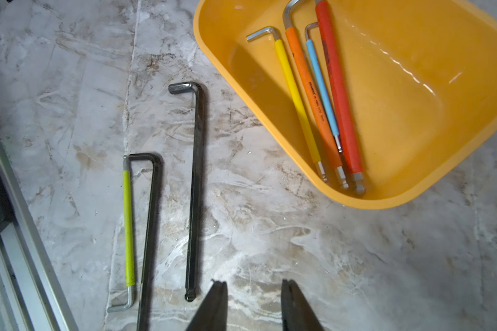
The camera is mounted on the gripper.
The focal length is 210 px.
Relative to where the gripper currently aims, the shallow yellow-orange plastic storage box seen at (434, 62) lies 17 cm to the right and 9 cm up.
